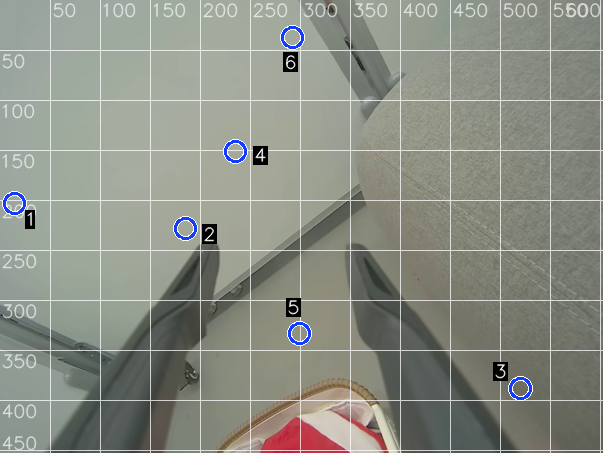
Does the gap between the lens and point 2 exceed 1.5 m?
No
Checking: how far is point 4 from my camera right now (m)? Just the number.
0.690
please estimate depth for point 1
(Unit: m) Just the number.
0.618
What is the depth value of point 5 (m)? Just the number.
0.727
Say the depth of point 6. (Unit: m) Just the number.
0.612
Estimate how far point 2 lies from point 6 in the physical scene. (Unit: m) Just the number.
0.467
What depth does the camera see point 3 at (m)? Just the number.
0.247
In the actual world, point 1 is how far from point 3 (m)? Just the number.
0.895
